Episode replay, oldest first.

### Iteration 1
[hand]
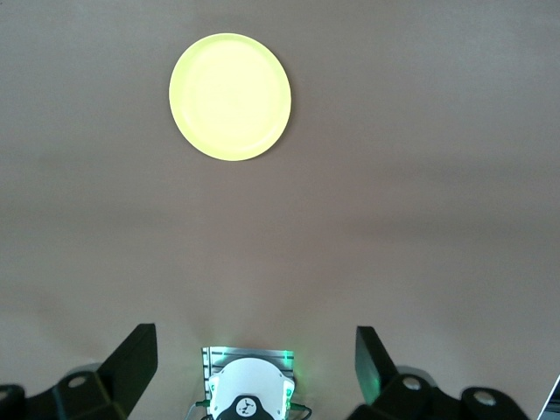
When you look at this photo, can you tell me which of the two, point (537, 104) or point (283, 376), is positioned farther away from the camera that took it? Probably point (283, 376).
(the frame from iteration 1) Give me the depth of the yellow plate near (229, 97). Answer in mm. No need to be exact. Roughly 524 mm.
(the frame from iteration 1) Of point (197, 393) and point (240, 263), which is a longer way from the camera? Point (197, 393) is the more distant one.

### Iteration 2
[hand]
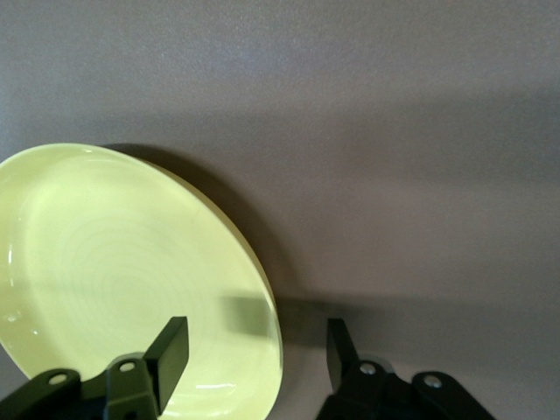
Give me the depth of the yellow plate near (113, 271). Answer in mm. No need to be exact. I'd estimate 182 mm.
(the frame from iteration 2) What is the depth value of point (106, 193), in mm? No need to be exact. 163 mm, roughly.

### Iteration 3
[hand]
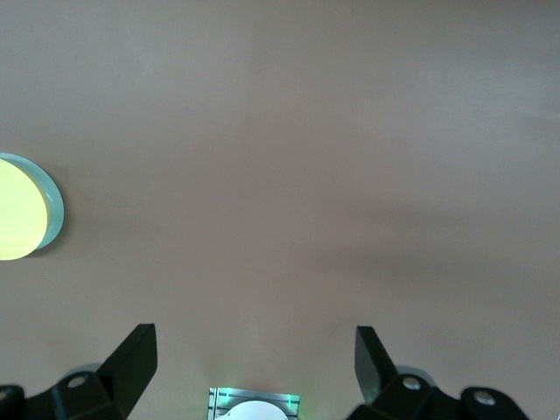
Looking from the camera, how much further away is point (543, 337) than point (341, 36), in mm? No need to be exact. It's 149 mm farther away.
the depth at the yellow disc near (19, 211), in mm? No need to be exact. Around 583 mm.
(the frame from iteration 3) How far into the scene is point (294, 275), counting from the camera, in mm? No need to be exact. Approximately 648 mm.
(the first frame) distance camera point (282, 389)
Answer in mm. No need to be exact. That's 709 mm.
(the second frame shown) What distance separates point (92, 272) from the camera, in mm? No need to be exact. Maybe 187 mm.
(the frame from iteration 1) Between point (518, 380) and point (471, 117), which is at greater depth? point (518, 380)
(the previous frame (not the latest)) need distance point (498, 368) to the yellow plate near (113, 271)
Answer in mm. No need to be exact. 191 mm
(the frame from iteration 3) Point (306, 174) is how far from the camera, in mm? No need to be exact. Maybe 595 mm.
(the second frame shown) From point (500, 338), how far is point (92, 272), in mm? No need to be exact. Estimated: 202 mm.
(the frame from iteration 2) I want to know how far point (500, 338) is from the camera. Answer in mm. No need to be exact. About 140 mm from the camera.
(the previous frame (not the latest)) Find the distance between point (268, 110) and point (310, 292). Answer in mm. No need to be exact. It's about 83 mm.
